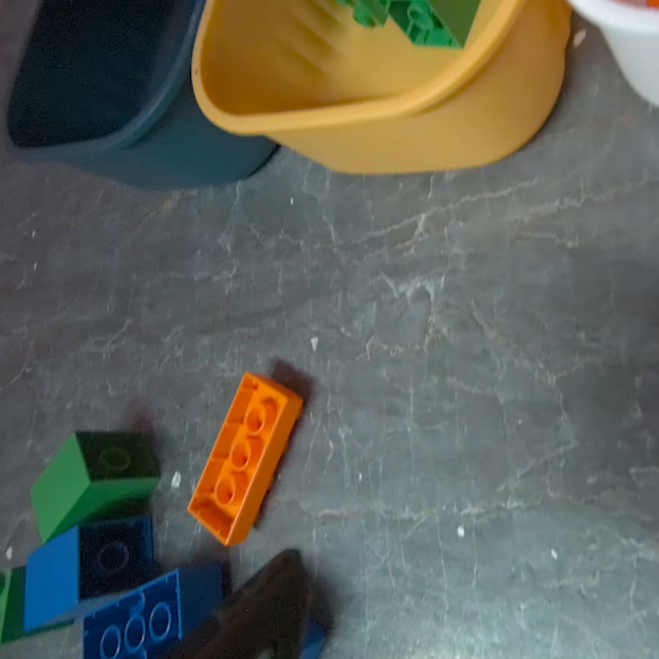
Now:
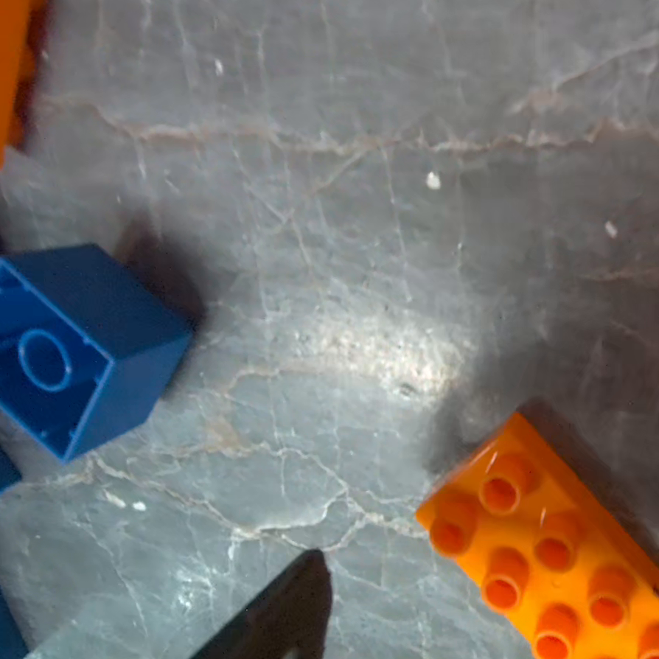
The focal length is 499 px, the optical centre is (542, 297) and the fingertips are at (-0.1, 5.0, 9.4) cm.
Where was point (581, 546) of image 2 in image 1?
out of view
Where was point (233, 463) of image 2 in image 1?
out of view
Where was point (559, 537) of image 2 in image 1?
out of view
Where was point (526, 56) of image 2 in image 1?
[504, 462]
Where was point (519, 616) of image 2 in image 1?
out of view
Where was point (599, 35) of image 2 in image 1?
[537, 449]
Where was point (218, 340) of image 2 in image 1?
[337, 644]
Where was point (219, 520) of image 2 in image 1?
out of view
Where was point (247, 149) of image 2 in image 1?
[368, 519]
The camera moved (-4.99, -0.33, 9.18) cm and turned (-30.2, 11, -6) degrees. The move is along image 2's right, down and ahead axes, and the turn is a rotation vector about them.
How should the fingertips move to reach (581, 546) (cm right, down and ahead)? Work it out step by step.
Same point in image 1: out of view, so can't triangulate
Estimated depth ≈ 10.7 cm
Right of the camera ≈ 0.8 cm
Down from the camera ≈ 5.0 cm
Offset = (right, down, depth) - fingertips = (0.8, 5.0, 10.7) - (-0.1, 5.0, 9.4) = (0.9, 0.0, 1.3) cm
Is that point where the fingertips would close? maybe
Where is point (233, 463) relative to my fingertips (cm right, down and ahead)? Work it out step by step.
Same point in image 1: out of view, so can't triangulate
Estimated depth ≈ 13.2 cm
Right of the camera ≈ -8.2 cm
Down from the camera ≈ 4.1 cm
Offset = (right, down, depth) - fingertips = (-8.2, 4.1, 13.2) - (-0.1, 5.0, 9.4) = (-8.1, -0.9, 3.8) cm
Is that point where the fingertips would close? no
